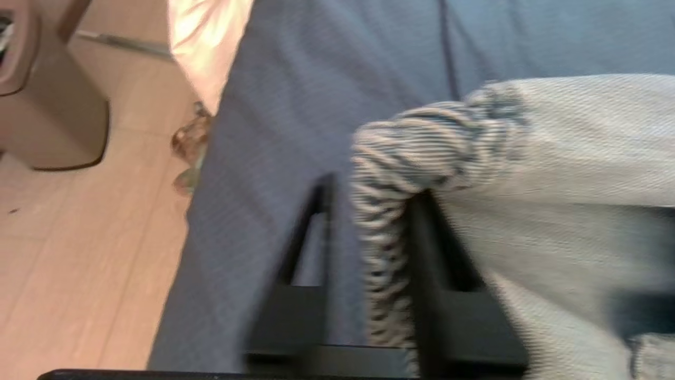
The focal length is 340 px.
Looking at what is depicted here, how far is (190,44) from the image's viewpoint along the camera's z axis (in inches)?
24.49

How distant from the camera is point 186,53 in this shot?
63.3cm

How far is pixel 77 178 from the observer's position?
0.886m

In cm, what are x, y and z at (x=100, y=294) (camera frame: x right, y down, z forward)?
(-55.5, 23.4, 78.9)

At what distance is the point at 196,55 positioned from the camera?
2.089 ft

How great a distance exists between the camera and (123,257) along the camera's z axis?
2.701 feet

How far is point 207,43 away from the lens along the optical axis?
0.624 meters

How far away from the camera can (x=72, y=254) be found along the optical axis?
2.673 ft

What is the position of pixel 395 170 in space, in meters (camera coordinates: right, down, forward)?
(0.019, -0.008, 0.118)

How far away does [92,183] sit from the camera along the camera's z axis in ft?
2.893

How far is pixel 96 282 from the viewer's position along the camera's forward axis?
31.38 inches
